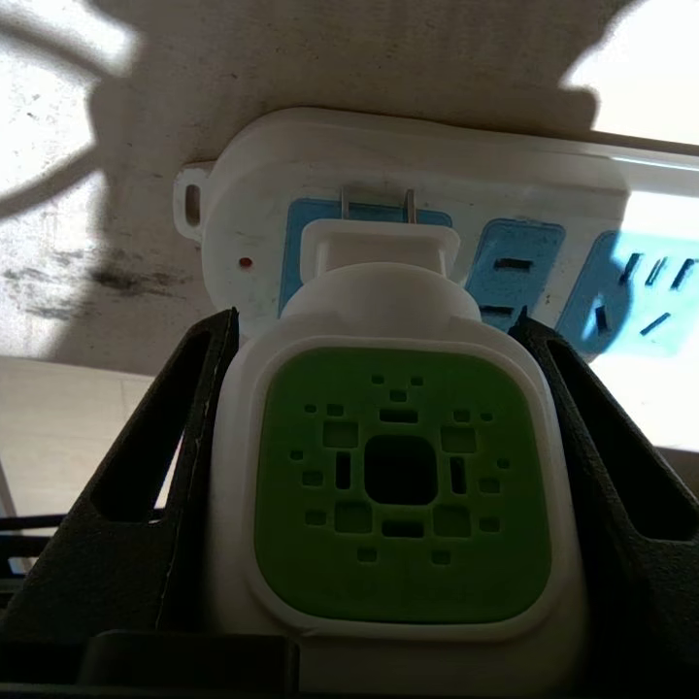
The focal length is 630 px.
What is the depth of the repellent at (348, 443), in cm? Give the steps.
Physical size ≈ 4.8 cm
Edges: (213, 443), (561, 443)
Apparent size = 561 - 213 = 348 px
Distance = focal length * physical size / apparent size = 630 * 4.8 / 348 = 8.7 cm
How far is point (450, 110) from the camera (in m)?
0.153
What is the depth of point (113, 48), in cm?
14.4
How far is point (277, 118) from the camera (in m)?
0.148
